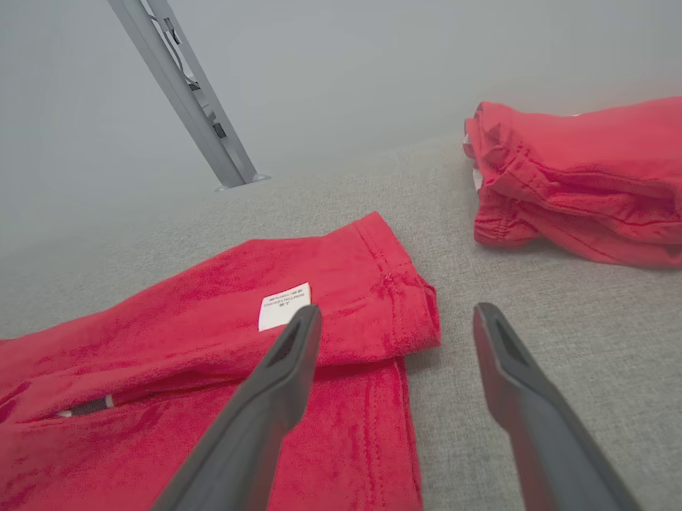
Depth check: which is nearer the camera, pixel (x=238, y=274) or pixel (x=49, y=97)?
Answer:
pixel (x=238, y=274)
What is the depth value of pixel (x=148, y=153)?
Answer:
723 millimetres
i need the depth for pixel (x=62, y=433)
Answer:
180 millimetres
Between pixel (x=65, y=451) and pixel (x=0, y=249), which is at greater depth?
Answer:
pixel (x=0, y=249)
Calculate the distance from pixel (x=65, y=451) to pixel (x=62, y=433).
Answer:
8 millimetres
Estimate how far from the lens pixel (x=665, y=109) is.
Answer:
217 millimetres
